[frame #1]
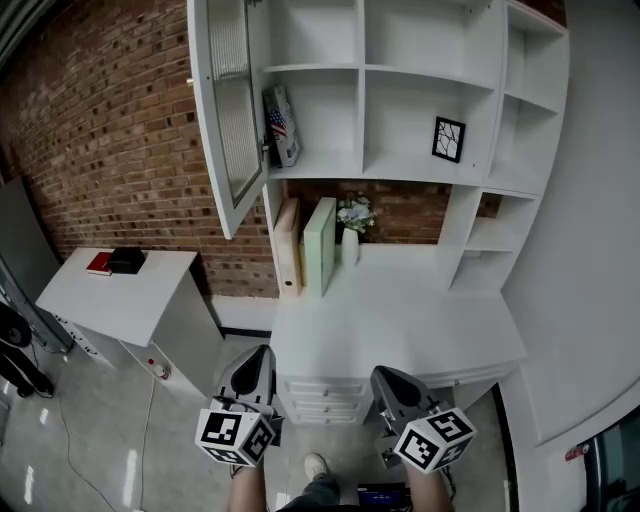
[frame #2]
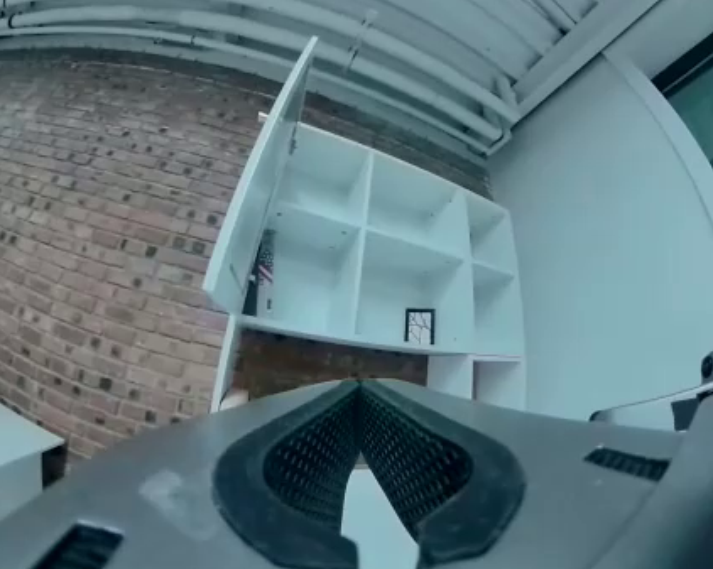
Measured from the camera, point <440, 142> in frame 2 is 1499 mm away.
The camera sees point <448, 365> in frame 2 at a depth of 837 mm.
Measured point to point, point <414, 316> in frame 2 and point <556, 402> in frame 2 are 813 mm apart.
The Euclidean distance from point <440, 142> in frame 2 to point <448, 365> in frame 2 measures 1410 mm.
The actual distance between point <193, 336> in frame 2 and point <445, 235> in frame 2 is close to 984 mm.
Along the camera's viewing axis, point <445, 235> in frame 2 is 987 mm out.
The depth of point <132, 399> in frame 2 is 603 mm.
